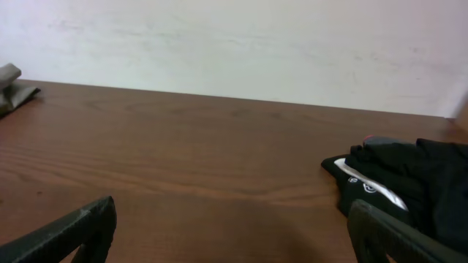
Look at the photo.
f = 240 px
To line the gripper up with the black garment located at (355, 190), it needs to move 16.3 cm right.
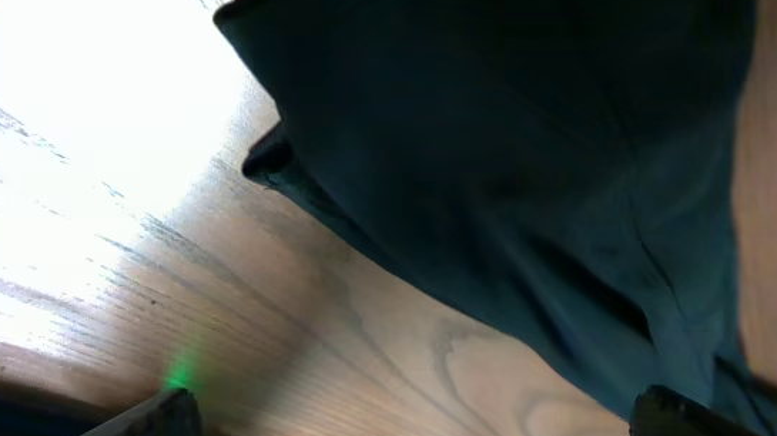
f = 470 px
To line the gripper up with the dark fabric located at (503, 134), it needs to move 2.5 cm right.
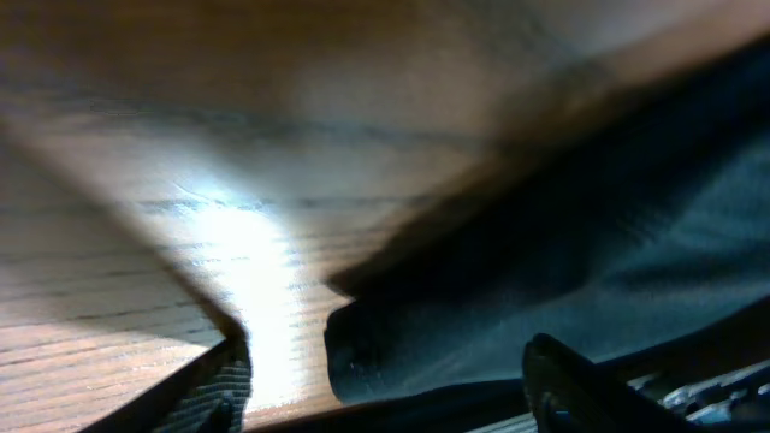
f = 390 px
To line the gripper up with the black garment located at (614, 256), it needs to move 5.5 cm right.
